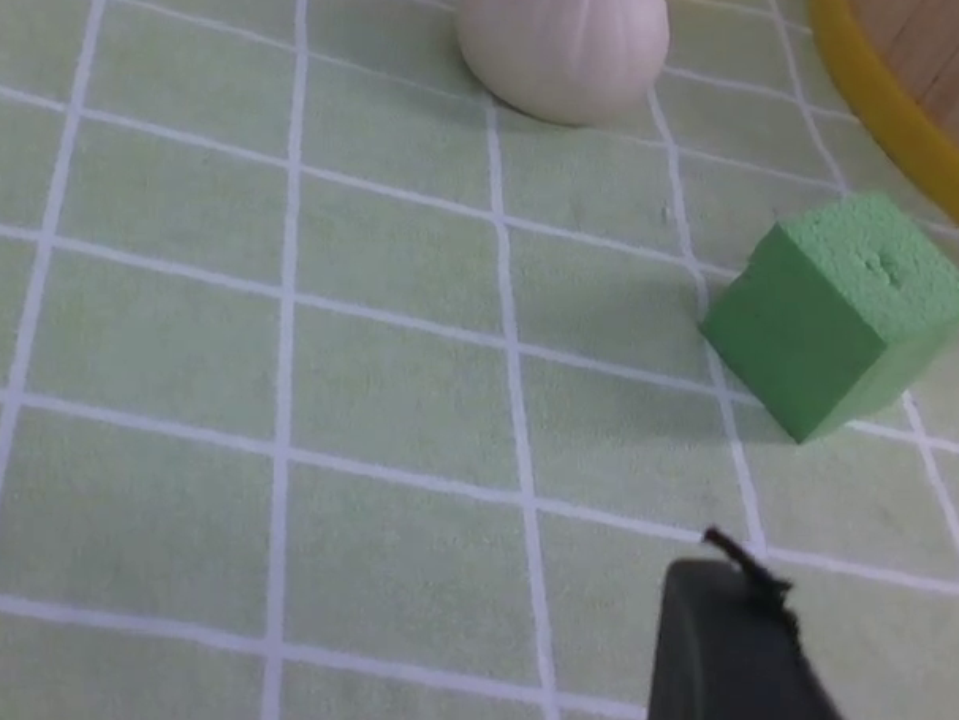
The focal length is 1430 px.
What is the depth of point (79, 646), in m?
0.218
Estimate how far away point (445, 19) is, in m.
0.366
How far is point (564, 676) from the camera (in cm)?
24.0
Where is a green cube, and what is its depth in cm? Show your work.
Position in the image: (849, 303)
Edge pixels: (752, 391), (921, 231)
Size in the image = √((921 - 752)² + (391 - 231)²) = 233 px
Physical size ≈ 4.8 cm
Distance = focal length · physical size / size in the image = 1430 · 4.8 / 233 = 29.5 cm
